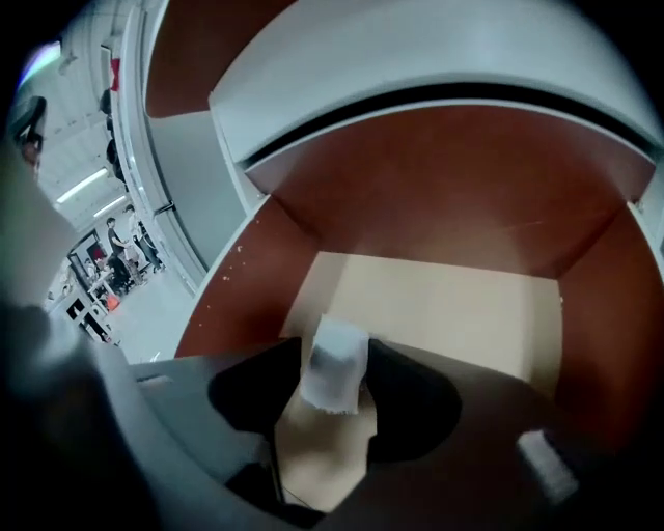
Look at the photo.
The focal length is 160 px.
depth to the surface at (x=208, y=140) (metres) = 0.293
